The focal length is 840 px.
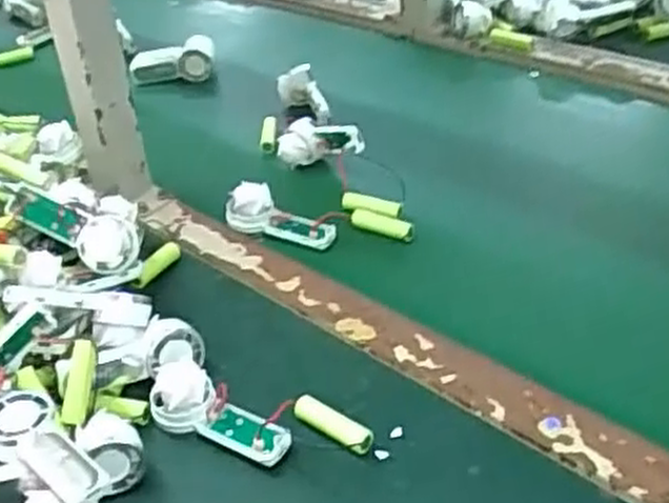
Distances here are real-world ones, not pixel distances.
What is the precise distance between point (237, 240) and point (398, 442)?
254 millimetres

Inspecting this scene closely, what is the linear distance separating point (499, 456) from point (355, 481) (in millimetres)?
84

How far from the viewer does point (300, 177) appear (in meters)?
0.805

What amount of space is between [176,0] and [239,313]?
2.735 ft

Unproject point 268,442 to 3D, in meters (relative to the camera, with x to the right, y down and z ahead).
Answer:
(-0.039, 0.112, 0.500)

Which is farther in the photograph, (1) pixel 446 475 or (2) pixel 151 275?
(2) pixel 151 275

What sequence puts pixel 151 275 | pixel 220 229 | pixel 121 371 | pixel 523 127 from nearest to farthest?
pixel 121 371, pixel 151 275, pixel 220 229, pixel 523 127

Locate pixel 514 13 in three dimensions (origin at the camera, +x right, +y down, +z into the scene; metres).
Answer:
(0.196, -0.259, 0.926)

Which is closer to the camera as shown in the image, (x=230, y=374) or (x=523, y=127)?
(x=230, y=374)

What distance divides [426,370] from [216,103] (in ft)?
1.592

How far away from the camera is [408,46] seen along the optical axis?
3.204ft

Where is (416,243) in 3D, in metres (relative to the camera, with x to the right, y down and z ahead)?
(0.064, -0.006, 0.673)

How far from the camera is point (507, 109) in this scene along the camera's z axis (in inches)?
32.27

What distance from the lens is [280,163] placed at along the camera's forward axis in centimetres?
80.8

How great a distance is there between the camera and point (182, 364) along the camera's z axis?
527 millimetres

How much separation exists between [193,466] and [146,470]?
28mm

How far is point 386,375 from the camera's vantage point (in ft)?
1.832

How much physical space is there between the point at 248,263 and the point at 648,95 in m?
0.425

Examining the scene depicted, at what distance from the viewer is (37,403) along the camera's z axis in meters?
0.494

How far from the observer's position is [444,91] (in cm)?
86.4

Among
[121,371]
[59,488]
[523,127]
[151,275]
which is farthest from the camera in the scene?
[523,127]

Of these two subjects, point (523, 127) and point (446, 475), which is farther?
point (523, 127)

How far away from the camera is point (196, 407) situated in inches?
20.61
